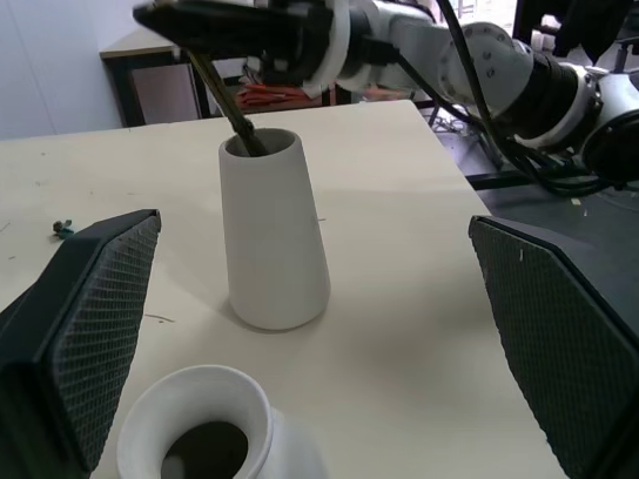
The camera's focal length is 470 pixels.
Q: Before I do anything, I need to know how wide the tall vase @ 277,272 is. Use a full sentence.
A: The tall vase @ 277,272 has a width of 7.0 cm.
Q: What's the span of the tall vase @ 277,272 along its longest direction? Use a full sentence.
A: Based on the photo, the length of the tall vase @ 277,272 is estimated at 15.1 cm.
